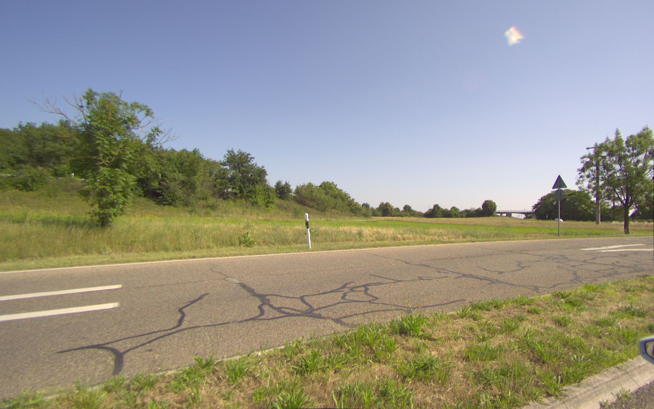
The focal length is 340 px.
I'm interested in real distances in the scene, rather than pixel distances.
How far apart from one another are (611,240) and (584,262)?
26.9 ft

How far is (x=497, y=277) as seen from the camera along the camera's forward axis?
706 cm

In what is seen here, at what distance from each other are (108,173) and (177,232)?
9.37ft

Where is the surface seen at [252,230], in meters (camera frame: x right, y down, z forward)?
(-3.09, 0.91, 13.47)

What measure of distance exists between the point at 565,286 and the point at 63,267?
1031 cm

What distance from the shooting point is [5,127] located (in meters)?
65.2

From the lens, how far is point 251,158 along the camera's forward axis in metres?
55.5

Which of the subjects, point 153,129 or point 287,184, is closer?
point 153,129

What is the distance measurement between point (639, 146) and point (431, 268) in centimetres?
2431

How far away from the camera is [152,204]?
3951cm

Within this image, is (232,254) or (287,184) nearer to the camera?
(232,254)

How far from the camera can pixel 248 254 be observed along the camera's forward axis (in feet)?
32.2

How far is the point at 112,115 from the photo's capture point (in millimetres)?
11373

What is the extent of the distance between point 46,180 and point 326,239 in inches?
1524

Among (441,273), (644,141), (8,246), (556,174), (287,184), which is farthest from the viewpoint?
(287,184)

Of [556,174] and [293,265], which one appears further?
[556,174]

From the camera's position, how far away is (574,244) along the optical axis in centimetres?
1324

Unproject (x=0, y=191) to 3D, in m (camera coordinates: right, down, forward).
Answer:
(-31.84, -1.44, 32.45)

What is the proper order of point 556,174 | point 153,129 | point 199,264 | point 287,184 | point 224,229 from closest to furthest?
1. point 199,264
2. point 153,129
3. point 224,229
4. point 556,174
5. point 287,184

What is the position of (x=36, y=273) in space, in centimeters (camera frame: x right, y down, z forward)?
(-602, 131, 689)

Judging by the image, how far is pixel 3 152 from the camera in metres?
60.7

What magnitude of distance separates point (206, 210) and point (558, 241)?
35.7 m

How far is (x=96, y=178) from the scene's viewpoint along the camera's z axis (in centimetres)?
1096
